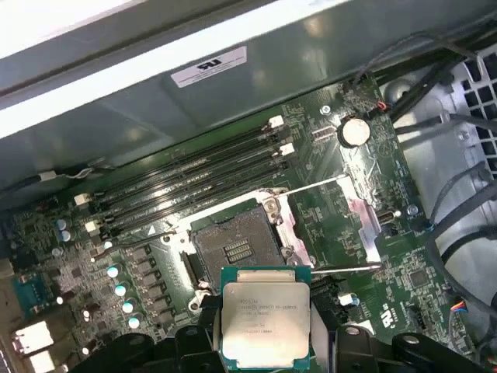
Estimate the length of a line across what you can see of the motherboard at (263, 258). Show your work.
Real span ≈ 28.6 cm
Endpoints: (72, 325), (420, 204)
Span in the image = √((420 - 72)² + (325 - 204)²) = 368 px
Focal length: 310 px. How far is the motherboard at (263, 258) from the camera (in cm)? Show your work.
Depth = focal length · real span / span in the image = 310 · 28.6 / 368 = 24.1 cm
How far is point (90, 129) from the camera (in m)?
0.139
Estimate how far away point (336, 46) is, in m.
0.154
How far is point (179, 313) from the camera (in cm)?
23.7
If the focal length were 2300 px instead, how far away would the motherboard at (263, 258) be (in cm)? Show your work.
Depth = focal length · real span / span in the image = 2300 · 28.6 / 368 = 178.8 cm
